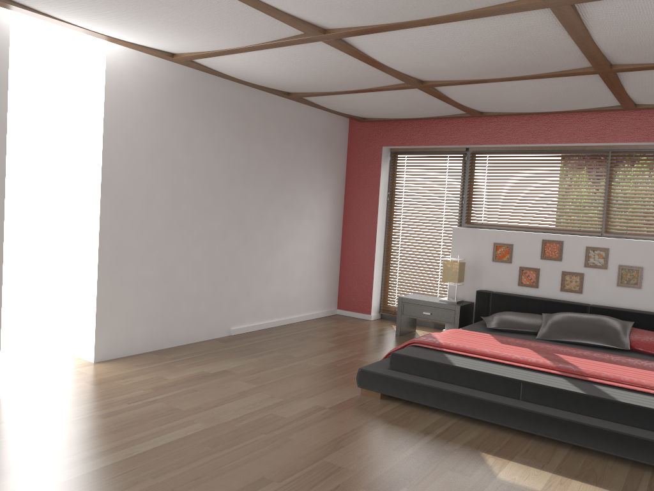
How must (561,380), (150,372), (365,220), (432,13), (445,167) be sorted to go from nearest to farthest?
(432,13) → (561,380) → (150,372) → (445,167) → (365,220)

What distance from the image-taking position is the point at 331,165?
22.4 feet

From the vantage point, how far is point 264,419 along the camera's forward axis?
136 inches

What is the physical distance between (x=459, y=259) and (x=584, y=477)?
10.2 ft

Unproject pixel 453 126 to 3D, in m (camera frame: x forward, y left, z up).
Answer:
(6.27, -1.40, 1.31)

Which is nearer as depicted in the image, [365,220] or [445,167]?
[445,167]

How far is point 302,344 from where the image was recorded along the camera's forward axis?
5.41 metres

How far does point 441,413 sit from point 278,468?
138 cm

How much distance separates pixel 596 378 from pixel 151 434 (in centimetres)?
272

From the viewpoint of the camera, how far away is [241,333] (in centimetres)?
573

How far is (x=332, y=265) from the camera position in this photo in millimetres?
7015

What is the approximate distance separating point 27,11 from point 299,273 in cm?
383

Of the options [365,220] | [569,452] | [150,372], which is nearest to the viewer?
[569,452]

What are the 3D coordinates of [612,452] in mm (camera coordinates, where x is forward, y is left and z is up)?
(3101, -1565, -1135)

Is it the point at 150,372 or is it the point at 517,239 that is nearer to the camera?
the point at 150,372

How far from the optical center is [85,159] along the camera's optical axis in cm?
442

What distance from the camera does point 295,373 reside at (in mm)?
4460

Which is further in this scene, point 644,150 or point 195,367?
point 644,150

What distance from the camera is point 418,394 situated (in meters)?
3.75

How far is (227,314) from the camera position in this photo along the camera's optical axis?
219 inches

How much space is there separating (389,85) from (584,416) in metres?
2.96

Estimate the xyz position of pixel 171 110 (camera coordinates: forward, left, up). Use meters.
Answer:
(4.79, 1.32, 1.14)

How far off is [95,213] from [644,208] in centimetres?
491
